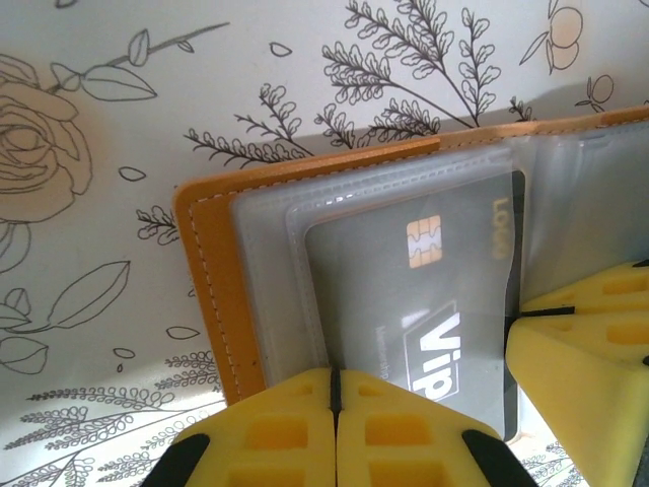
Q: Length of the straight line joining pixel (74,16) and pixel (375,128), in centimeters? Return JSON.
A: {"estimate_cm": 5.9}
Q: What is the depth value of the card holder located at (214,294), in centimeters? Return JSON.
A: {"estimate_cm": 8.4}
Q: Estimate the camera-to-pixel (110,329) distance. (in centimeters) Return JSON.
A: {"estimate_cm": 8.5}
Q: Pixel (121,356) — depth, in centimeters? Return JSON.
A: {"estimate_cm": 8.8}
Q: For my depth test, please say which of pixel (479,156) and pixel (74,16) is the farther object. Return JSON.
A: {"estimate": "pixel (479,156)"}
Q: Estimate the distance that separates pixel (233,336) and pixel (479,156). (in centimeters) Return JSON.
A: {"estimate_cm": 6.9}
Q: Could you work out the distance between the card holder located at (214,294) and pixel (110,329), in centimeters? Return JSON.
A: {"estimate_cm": 2.5}
